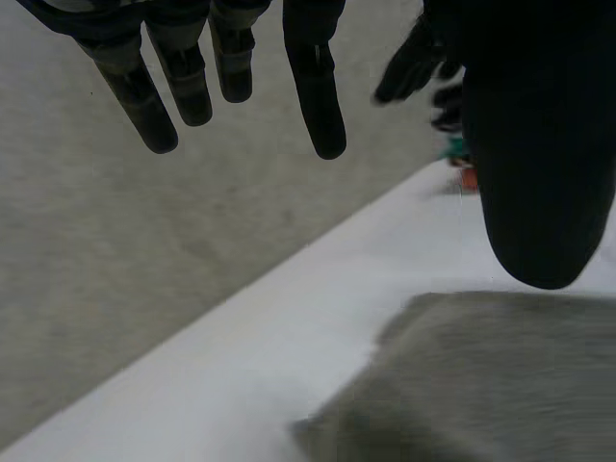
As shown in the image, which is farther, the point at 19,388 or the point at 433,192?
the point at 433,192

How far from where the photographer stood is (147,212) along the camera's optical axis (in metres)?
0.607

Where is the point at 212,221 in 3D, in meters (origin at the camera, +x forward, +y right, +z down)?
(0.663, -0.169, -0.022)

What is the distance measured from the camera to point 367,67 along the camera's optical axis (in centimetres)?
83.5

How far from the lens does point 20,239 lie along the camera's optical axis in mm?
522

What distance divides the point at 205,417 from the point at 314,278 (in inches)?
10.37

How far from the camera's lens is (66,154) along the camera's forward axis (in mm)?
548

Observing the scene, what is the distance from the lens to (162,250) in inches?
24.41

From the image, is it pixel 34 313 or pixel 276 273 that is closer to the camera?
pixel 34 313

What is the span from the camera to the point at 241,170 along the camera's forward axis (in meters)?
0.689

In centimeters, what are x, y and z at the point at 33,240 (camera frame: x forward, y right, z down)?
(52.9, -39.0, 0.8)

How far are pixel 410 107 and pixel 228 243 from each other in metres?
0.552

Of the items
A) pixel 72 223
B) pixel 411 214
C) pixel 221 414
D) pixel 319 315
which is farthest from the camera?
pixel 411 214

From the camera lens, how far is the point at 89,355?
0.568 metres

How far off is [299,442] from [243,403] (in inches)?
3.71

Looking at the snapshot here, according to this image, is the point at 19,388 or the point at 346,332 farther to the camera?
the point at 19,388

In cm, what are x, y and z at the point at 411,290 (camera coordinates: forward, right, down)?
(42.3, 11.5, 6.3)

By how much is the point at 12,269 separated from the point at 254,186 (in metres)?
0.386

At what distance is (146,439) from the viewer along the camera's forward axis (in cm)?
38.4

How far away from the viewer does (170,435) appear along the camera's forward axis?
1.221ft

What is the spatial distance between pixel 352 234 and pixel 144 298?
371 mm

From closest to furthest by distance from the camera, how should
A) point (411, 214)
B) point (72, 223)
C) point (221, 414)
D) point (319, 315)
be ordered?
point (221, 414), point (319, 315), point (72, 223), point (411, 214)

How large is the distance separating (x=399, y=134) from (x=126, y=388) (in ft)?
2.446
